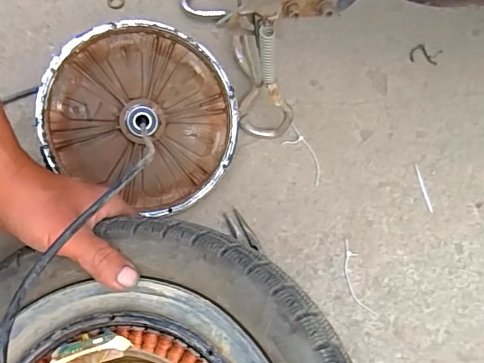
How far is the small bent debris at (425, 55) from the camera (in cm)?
60.9
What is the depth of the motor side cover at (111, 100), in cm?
50.1
